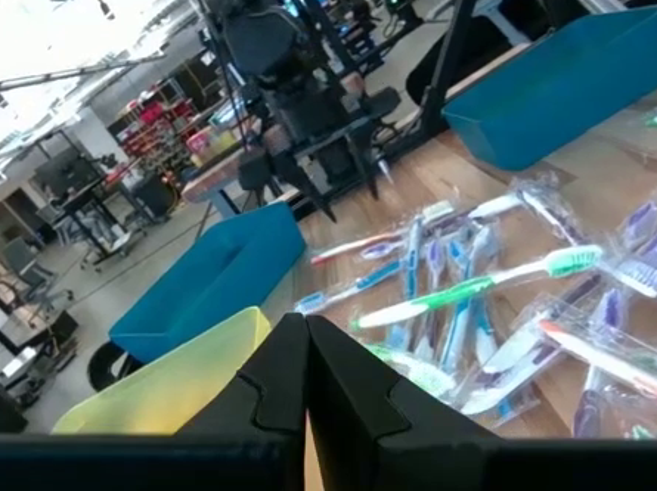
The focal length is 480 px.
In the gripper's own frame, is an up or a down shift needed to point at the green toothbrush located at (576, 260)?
Down

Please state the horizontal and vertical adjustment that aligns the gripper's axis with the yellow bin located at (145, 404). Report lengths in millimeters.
Left by 141 mm; down by 260 mm

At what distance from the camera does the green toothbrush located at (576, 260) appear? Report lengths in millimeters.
About 305 mm

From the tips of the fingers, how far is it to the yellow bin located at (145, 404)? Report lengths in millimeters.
About 438 mm

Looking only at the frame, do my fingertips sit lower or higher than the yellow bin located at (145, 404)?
Higher

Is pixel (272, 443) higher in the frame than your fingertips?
No

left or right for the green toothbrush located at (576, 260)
Right

